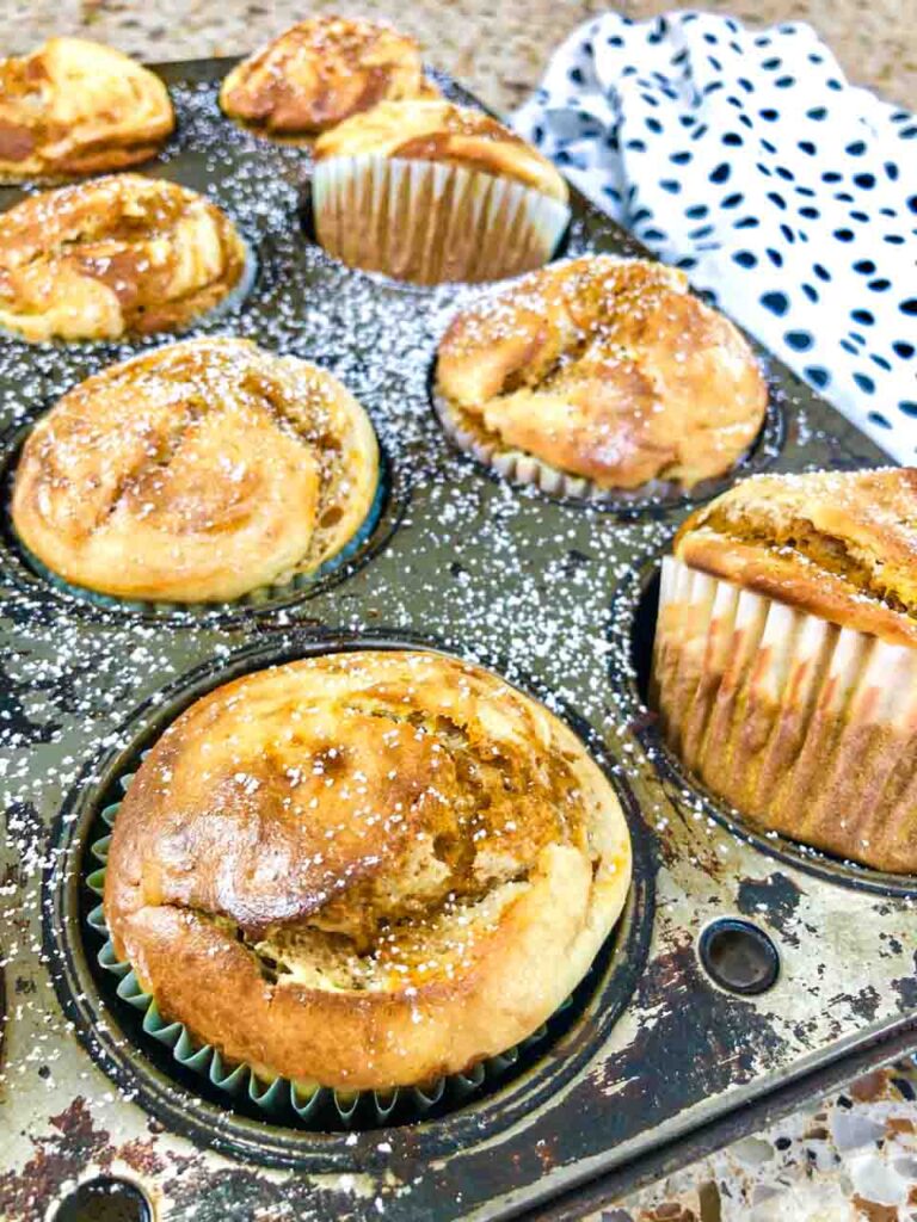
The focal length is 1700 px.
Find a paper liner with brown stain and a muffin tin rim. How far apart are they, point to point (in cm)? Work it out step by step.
Paper liner with brown stain: at (431, 220), depth ~ 35.8 cm
Muffin tin rim: at (287, 1139), depth ~ 22.0 cm
Gap in the image plane ~ 15.1 cm
Depth gap = 35.8 - 22.0 = 13.8 cm
Straight-line distance = sqrt(gap in the image plane**2 + depth gap**2) = sqrt(15.1**2 + 13.8**2) = 20.5 cm
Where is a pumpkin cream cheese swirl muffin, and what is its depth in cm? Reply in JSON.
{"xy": [364, 870], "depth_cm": 23.0}
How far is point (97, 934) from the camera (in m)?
0.245
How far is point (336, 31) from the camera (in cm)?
40.2
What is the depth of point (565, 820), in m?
0.244
